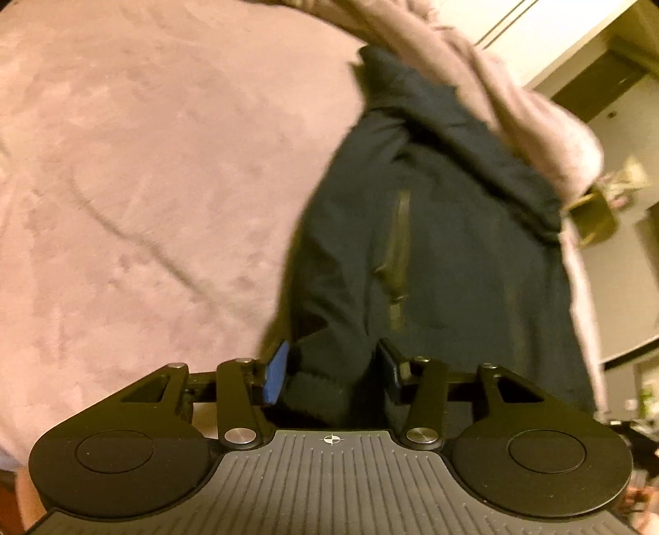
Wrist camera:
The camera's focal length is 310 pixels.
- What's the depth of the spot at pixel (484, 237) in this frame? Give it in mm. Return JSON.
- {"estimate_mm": 339}
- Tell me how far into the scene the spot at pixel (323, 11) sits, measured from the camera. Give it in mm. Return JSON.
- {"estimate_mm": 531}
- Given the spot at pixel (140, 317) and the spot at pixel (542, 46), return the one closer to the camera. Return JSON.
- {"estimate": "spot at pixel (140, 317)"}
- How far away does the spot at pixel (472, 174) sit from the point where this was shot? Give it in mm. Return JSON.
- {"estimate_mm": 406}
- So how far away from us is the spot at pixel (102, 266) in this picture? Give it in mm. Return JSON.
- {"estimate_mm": 149}
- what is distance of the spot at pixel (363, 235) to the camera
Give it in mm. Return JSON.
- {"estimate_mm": 214}
